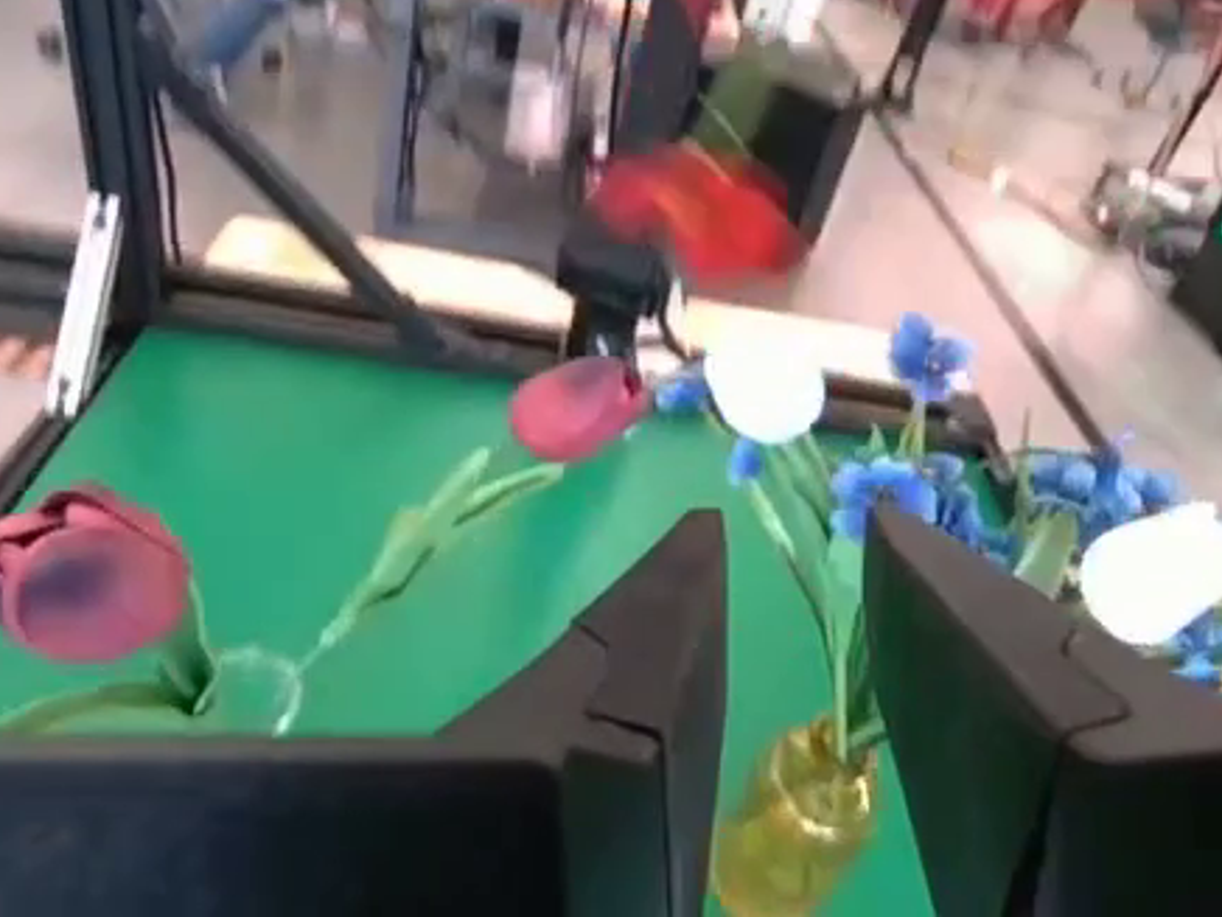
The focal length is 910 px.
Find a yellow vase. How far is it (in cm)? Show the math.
Position in the image: (794, 834)
Endpoints: (747, 796), (851, 866)
Size in the image = √((851 - 747)² + (866 - 796)²) = 125 px
Real size ≈ 6.0 cm
Depth = focal length · real size / size in the image = 910 · 6.0 / 125 = 43.7 cm
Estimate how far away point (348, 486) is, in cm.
62.7
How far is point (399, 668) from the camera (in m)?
0.528
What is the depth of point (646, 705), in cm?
6.2
